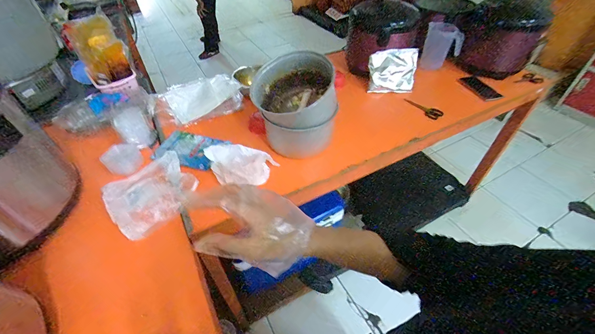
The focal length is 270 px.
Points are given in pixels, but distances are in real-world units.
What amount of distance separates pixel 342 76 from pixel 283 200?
0.948 metres

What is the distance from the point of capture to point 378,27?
0.958 metres

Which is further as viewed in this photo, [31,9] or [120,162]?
[31,9]

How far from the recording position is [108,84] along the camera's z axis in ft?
3.355

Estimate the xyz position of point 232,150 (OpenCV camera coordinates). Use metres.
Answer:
(-0.188, -0.049, 0.793)

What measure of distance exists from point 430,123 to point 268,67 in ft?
2.374

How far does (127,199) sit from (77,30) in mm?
735

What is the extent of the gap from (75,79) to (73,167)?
60.9 centimetres

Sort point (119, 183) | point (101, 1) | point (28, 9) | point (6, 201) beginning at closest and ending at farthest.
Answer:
point (6, 201), point (119, 183), point (28, 9), point (101, 1)

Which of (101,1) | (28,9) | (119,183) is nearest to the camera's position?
(119,183)

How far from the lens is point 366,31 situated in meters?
1.021

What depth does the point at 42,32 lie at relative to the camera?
0.994 m

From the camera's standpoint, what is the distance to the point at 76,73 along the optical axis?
1.129 m

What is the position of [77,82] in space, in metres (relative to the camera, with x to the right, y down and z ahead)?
(-0.913, -0.350, 1.139)

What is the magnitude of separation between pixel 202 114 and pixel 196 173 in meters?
0.274

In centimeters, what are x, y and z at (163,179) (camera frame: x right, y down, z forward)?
(-37.6, 3.6, 76.9)

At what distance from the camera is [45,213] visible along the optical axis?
0.676m

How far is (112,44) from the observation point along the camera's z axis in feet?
3.384

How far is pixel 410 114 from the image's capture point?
1.151 m

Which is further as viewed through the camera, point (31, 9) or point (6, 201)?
point (31, 9)

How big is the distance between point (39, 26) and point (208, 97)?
0.651m

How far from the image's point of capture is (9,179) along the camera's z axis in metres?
0.622
